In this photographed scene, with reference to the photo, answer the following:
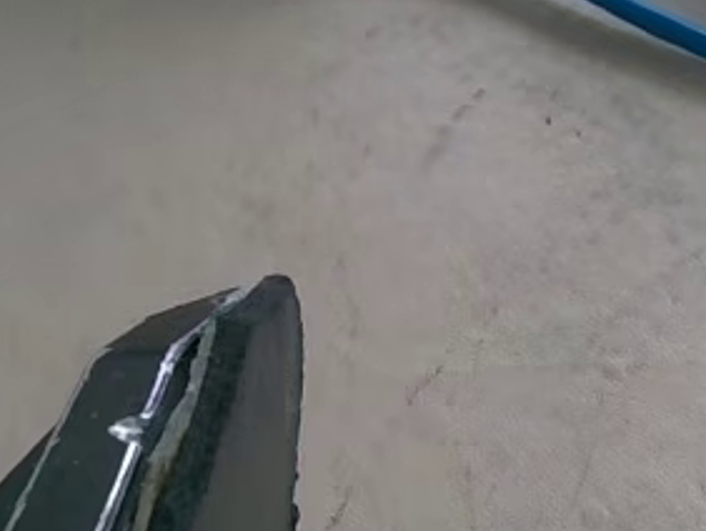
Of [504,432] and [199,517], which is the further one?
[504,432]

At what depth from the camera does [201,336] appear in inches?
3.19

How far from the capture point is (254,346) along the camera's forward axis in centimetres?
8.4

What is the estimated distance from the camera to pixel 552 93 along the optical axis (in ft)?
0.593

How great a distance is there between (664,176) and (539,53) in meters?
0.035

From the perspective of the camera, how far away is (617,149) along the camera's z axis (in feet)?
0.570

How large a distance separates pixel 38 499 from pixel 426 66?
5.28 inches

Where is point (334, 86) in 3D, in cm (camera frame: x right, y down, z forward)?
(-0.3, -3.4, 18.4)

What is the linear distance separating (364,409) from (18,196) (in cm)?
7.2

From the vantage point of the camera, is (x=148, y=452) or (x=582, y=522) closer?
(x=148, y=452)

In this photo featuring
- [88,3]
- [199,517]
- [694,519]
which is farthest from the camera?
[88,3]

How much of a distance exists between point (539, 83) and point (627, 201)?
0.097 feet

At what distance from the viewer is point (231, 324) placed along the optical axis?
3.30 inches

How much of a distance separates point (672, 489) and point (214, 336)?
0.295 feet

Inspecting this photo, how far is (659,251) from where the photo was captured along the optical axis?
6.43 inches

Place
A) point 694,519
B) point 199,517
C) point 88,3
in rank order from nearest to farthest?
point 199,517, point 694,519, point 88,3

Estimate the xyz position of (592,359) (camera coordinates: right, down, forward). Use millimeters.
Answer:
(38, 15, 155)

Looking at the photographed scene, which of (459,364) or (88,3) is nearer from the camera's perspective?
(459,364)

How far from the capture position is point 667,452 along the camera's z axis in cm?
14.7

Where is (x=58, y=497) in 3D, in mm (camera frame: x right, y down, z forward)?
(-19, 15, 67)

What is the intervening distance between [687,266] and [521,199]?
3.0 centimetres

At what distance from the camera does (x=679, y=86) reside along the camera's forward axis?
180mm

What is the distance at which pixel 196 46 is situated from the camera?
0.191 meters
